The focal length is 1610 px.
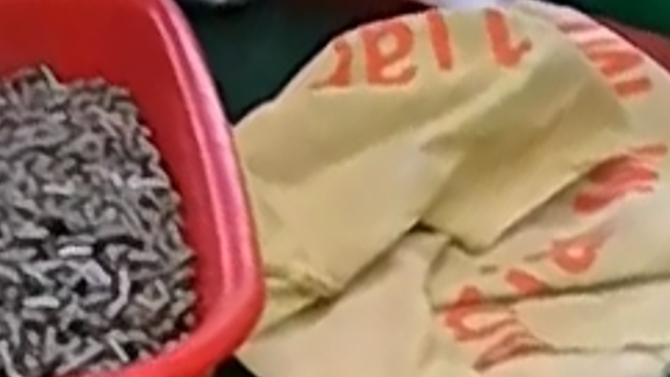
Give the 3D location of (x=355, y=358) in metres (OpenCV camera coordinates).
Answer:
(0.006, 0.051, 0.485)

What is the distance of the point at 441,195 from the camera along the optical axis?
1.752 feet

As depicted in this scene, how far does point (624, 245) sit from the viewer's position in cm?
53.9

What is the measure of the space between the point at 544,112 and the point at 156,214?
5.68 inches

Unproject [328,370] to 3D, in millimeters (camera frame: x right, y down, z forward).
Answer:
(-2, 54, 481)

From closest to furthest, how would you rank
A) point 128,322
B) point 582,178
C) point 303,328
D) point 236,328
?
1. point 236,328
2. point 128,322
3. point 303,328
4. point 582,178

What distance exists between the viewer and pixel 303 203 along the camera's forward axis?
0.53 meters

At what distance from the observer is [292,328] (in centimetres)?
50.5

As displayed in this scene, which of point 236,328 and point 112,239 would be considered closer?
point 236,328

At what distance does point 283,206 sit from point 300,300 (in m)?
0.03

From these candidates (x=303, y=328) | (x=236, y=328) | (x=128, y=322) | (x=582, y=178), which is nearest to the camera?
(x=236, y=328)

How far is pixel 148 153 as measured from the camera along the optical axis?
55.6 cm

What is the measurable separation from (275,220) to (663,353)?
129mm

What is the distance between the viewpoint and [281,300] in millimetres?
501

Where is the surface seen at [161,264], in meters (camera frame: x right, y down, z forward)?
(-0.050, 0.022, 0.471)

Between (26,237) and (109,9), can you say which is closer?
(26,237)

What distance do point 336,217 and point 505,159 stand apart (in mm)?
67

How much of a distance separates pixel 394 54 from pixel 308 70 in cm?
3.1

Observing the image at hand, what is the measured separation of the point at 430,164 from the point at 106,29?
15.7 centimetres

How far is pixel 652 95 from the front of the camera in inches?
24.20

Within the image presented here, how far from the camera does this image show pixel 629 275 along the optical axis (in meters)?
0.53

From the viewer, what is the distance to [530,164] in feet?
1.84
